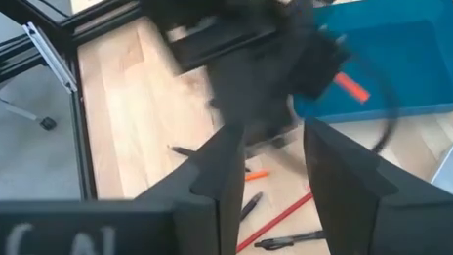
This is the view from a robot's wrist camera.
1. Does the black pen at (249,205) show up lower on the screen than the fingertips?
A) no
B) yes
B
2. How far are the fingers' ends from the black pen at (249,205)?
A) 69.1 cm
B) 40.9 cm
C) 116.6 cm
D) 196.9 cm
B
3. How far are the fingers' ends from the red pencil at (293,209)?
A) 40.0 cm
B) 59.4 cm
A
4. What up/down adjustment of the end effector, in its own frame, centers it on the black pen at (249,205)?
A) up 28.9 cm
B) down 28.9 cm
B
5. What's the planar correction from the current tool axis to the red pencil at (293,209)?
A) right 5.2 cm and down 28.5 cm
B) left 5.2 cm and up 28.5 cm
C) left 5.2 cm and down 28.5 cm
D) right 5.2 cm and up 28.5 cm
A
